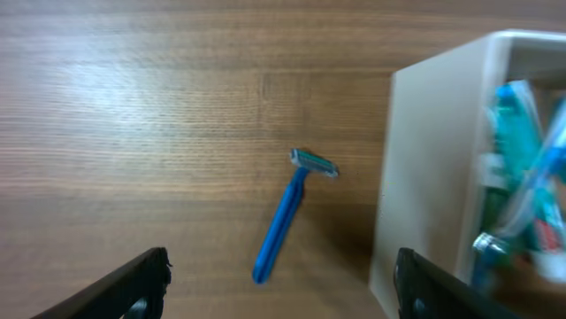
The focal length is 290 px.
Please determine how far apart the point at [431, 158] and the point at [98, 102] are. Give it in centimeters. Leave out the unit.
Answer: 23.9
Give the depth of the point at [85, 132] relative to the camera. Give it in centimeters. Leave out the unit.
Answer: 22.1
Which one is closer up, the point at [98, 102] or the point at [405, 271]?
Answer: point at [405, 271]
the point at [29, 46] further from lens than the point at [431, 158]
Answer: Yes.
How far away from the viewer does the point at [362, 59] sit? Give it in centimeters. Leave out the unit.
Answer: 22.6
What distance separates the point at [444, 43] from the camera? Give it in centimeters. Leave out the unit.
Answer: 22.7
